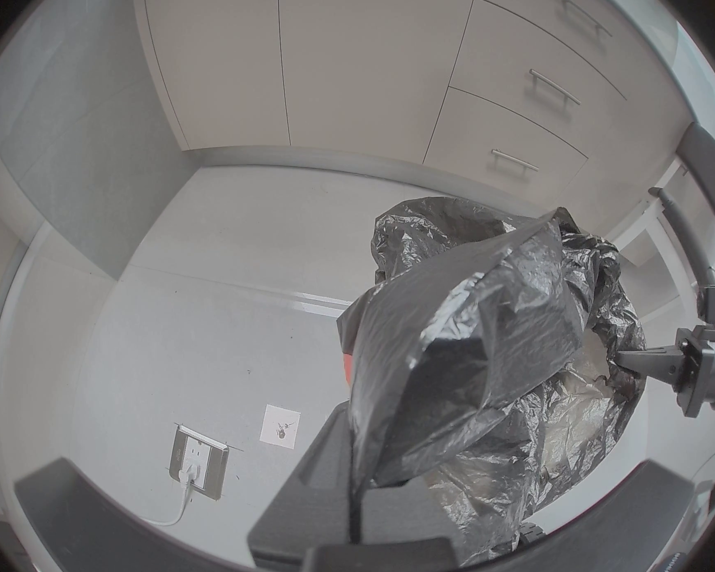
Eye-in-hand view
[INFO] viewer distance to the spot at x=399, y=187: 64.7 centimetres.
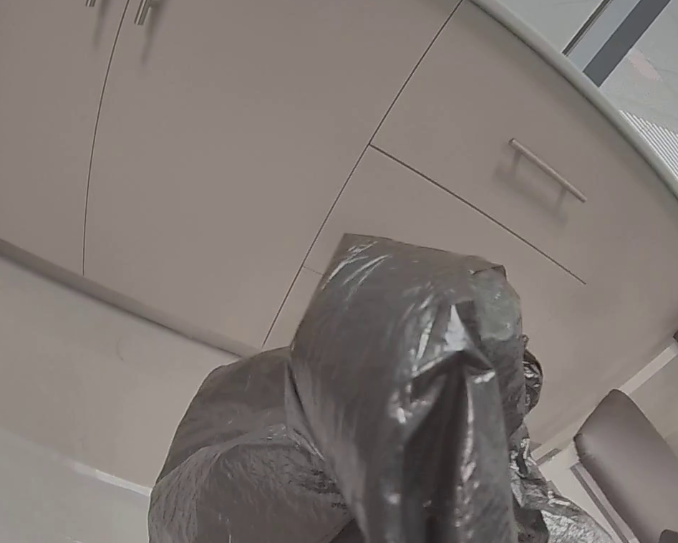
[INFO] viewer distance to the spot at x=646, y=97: 79.8 centimetres.
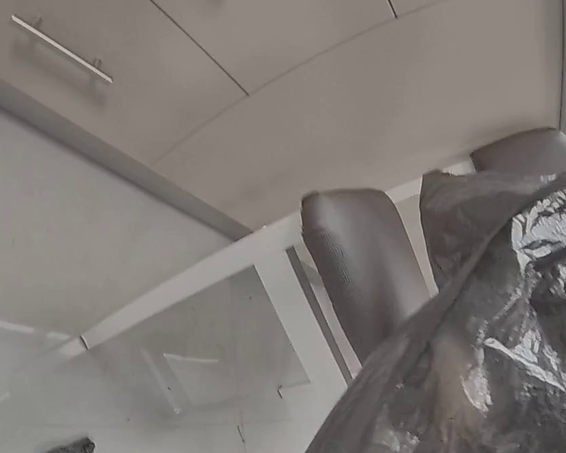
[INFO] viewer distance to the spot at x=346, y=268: 28.6 centimetres.
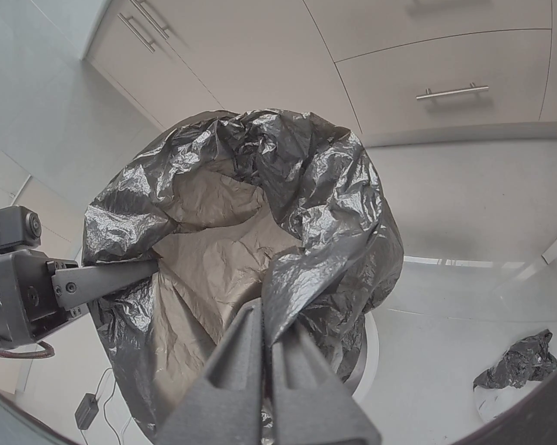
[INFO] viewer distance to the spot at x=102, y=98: 60.3 centimetres.
